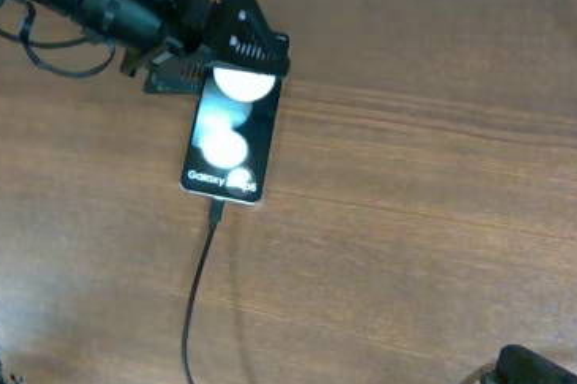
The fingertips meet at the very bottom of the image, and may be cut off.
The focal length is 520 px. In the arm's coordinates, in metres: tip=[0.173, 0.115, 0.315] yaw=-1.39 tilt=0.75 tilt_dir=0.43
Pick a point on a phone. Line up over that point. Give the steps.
Phone: pixel (225, 171)
Where the gripper would land: (347, 341)
Offset right in the picture ≈ -0.101 m
Offset up in the picture ≈ 0.146 m
Picture right, in the arm's axes = (cos(yaw), sin(yaw)) = (cos(-1.39), sin(-1.39)) = (0.180, -0.984)
Picture up, in the arm's axes = (-sin(yaw), cos(yaw)) = (0.984, 0.180)
Move = offset right * picture right + offset up * picture up = -0.101 * (0.180, -0.984) + 0.146 * (0.984, 0.180) = (0.125, 0.126) m
Target = tip + move = (0.173, 0.115) + (0.125, 0.126) = (0.298, 0.241) m
Length of the move = sqrt(0.125^2 + 0.126^2) = 0.177 m
Lined up before the move (within 0.02 m)? 0.177 >= 0.02, so no
